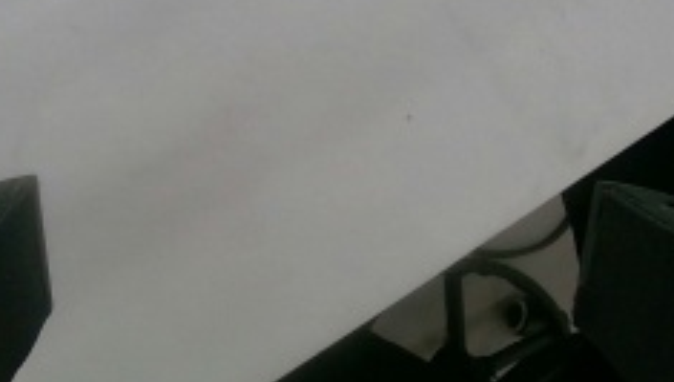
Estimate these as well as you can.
### Tell me the distance from the viewpoint to pixel (296, 145). Report lengths in centimetres.
21.4 centimetres.

### Please tell me whether pixel (661, 242) or pixel (316, 222) is farther from the camera.
Pixel (316, 222).

### How far away from the viewer does pixel (489, 84) sit (centimetres)?
23.2 centimetres.

### What's the range from the camera to pixel (523, 10) (centimetres)?
23.4 centimetres.

